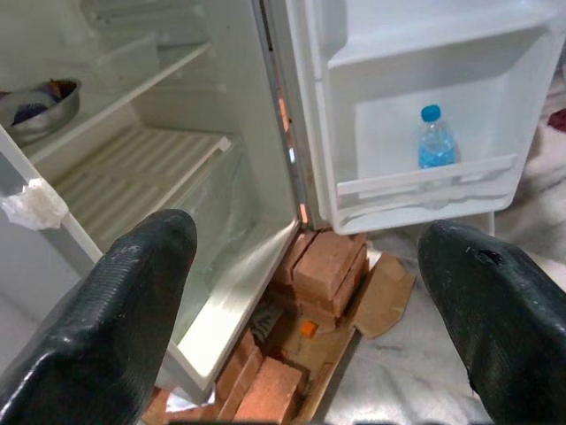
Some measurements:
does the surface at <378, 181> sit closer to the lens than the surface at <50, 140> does no
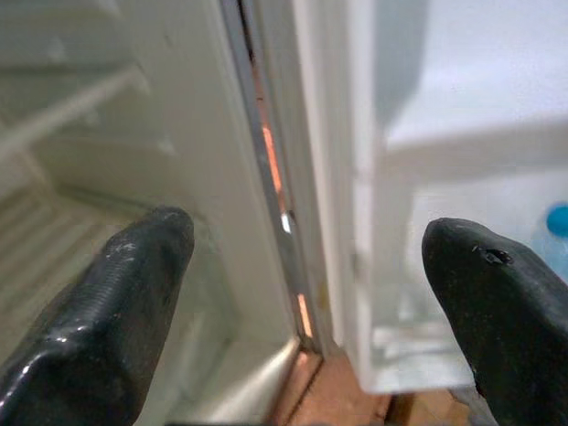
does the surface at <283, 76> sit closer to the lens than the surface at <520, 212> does yes
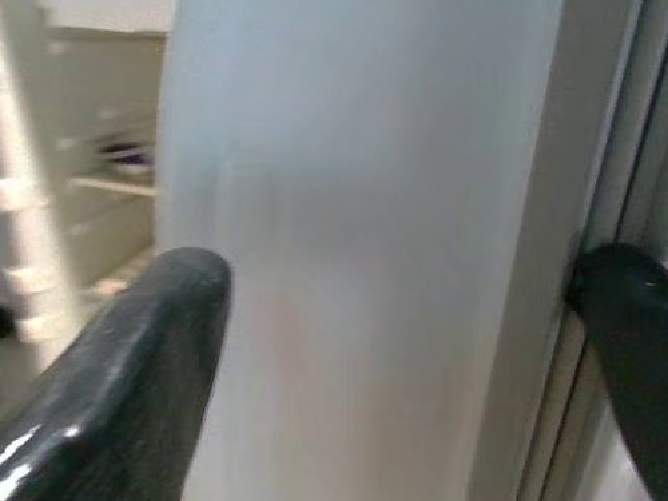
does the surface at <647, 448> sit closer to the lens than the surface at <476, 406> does yes
